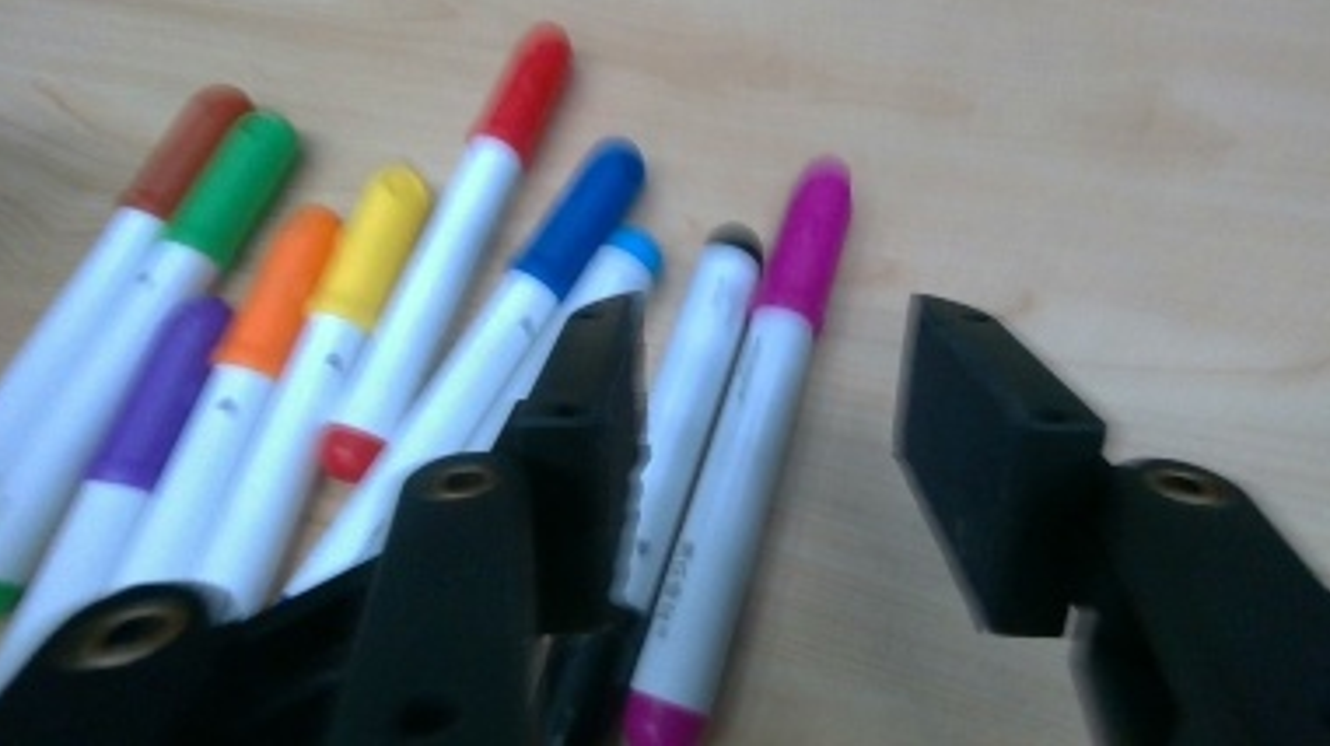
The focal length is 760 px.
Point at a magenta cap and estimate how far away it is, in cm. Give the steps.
Position in the image: (817, 222)
Edge pixels: (779, 232), (843, 250)
Size in the image = sqrt((843 - 779)**2 + (250 - 232)**2) = 66 px
Physical size ~ 1.6 cm
Depth = focal length * physical size / size in the image = 760 * 1.6 / 66 = 18.4 cm
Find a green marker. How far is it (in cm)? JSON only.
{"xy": [5, 530], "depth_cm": 15.7}
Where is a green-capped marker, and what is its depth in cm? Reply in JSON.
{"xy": [243, 176], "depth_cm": 20.0}
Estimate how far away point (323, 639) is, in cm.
6.2
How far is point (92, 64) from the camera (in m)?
0.245
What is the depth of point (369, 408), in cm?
16.5
